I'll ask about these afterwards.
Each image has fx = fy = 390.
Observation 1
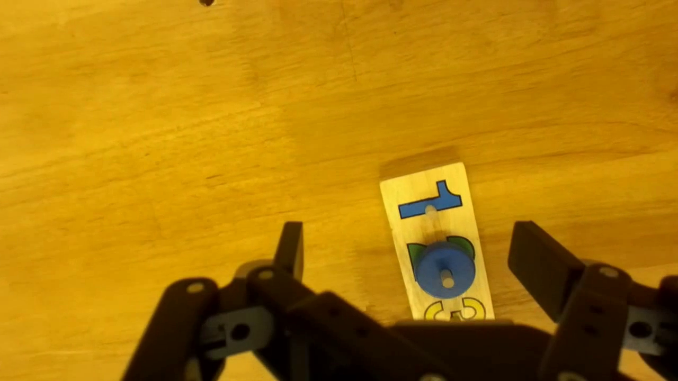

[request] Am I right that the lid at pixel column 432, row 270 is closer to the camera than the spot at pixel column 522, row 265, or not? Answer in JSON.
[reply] {"result": false}
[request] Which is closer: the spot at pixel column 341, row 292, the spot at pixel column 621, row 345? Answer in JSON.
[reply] {"result": "spot at pixel column 621, row 345"}
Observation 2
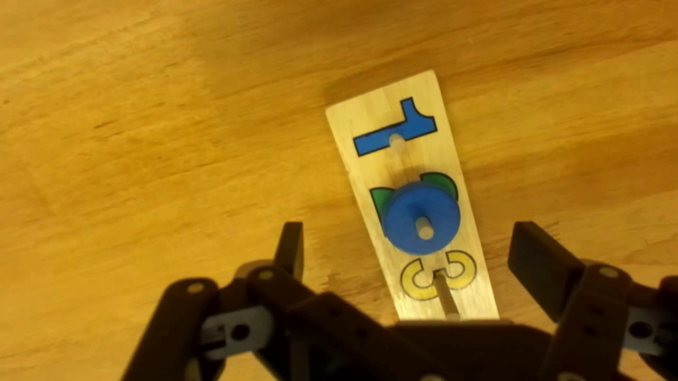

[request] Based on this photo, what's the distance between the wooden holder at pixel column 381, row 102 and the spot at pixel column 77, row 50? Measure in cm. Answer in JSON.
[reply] {"result_cm": 14.6}
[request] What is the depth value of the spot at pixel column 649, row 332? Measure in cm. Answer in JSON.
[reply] {"result_cm": 11.3}
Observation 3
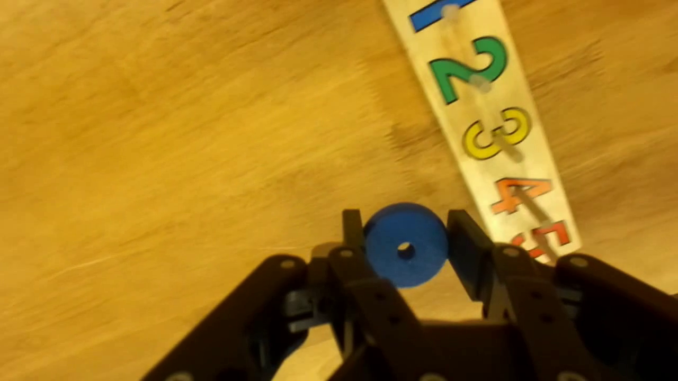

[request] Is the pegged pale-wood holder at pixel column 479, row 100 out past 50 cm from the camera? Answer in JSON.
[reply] {"result": false}
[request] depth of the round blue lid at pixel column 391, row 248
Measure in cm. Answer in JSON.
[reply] {"result_cm": 16.3}
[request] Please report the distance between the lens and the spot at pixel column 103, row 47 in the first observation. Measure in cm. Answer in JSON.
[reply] {"result_cm": 24.7}
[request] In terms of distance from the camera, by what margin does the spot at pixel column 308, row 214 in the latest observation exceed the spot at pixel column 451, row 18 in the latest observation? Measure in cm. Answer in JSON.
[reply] {"result_cm": 5.9}
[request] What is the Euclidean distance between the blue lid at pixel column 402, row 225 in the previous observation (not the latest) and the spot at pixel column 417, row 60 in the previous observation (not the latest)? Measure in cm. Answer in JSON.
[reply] {"result_cm": 7.9}
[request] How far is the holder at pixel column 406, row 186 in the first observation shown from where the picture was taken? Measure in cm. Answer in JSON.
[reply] {"result_cm": 24.6}
